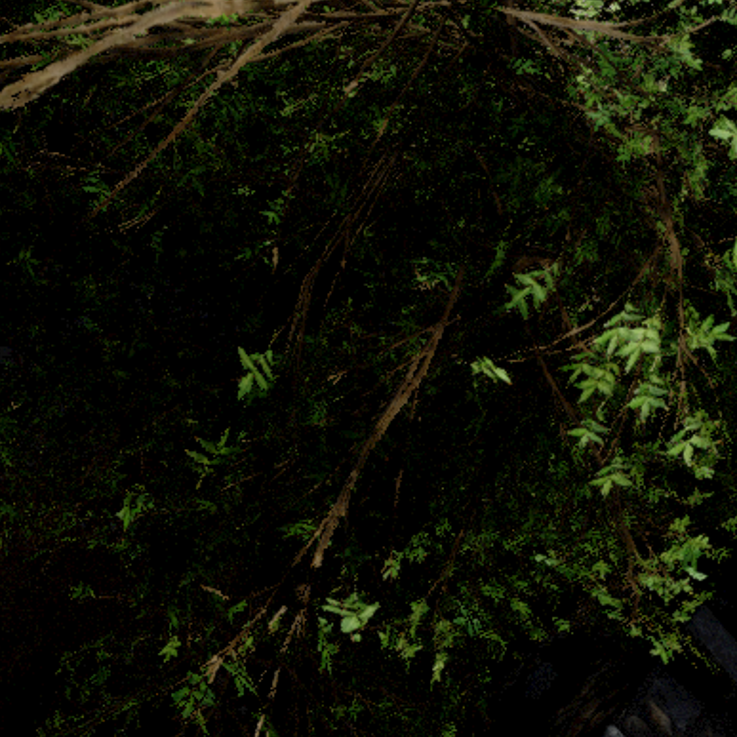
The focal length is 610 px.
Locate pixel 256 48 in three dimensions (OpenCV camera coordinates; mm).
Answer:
(-162, -483, 955)

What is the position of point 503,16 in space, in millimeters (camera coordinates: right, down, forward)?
(494, -1252, 2145)

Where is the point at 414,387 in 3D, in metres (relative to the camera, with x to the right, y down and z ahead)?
(0.10, 0.04, 1.25)

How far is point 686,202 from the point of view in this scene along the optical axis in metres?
2.10

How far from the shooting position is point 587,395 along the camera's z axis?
1332 mm

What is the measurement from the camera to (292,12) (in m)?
0.97

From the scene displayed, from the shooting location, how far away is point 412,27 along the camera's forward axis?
1.59m

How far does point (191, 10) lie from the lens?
2.81 feet

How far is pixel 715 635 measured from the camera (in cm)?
427

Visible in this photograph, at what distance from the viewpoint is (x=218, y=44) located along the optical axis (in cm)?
105

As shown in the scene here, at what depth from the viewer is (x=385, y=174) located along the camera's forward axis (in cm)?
145

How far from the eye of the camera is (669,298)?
184 cm
